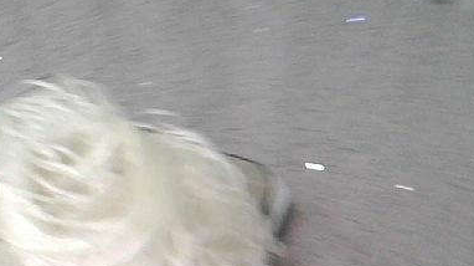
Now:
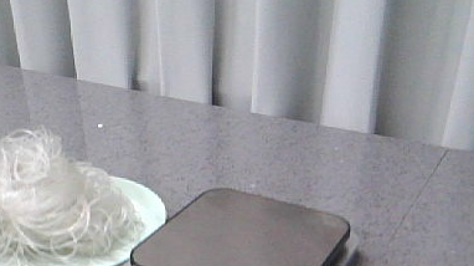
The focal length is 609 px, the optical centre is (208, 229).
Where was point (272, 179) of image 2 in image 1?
[170, 71]
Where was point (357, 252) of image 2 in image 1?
[285, 200]
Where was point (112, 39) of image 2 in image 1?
out of view
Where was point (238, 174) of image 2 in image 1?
[125, 64]
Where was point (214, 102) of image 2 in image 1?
out of view
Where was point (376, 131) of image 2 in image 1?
out of view
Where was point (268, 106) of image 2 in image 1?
out of view
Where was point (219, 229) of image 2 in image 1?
hidden
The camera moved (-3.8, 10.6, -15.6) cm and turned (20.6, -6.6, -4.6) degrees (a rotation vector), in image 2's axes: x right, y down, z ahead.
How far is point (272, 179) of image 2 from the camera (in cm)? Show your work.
In image 1: (170, 71)
Lens distortion: small
Without the rotation = (170, 71) rotated by (-20.6, 6.6, 4.6) degrees = (245, 294)
Parallax in y = 294 - 179 = 115 px
Pixels from centre = 294 - 229 = 65 px
Depth = (focal length · move down - pixels from centre · move ahead) / parallax = (609 · 10.6 - 65 · (-15.6)) / 115 = (6455.4 - (-1014)) / 115 = 7469.4 / 115 = 65.0 cm
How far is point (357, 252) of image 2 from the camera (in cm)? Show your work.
In image 1: (285, 200)
Lens distortion: small
Without the rotation = (285, 200) rotated by (-20.6, 6.6, 4.6) degrees = (357, 437)
Parallax in y = 437 - 252 = 185 px
Pixels from centre = 437 - 229 = 208 px
Depth = (focal length · move down - pixels from centre · move ahead) / parallax = (609 · 10.6 - 208 · (-15.6)) / 185 = (6455.4 - (-3244.8)) / 185 = 9700.2 / 185 = 52.4 cm
